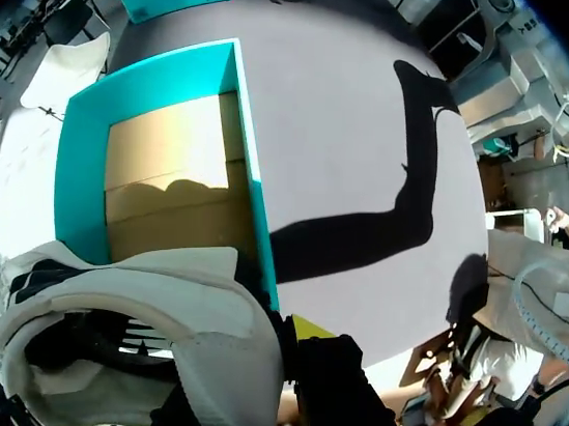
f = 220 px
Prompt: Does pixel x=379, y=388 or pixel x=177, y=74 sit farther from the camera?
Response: Pixel x=379, y=388.

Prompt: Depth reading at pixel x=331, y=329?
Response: 35.7 cm.

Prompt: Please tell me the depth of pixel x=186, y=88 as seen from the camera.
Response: 31.3 cm.

